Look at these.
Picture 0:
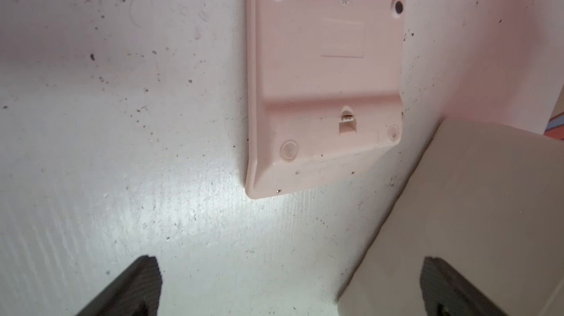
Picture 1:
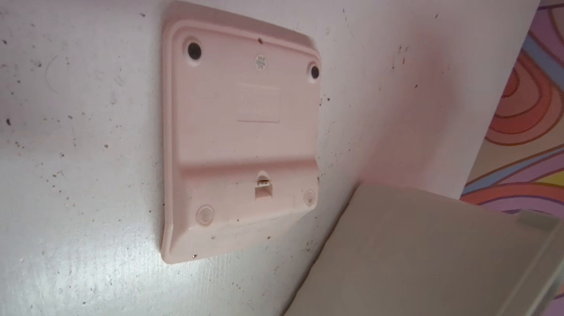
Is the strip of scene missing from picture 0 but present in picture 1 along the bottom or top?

top

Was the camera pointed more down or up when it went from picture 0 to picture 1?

up

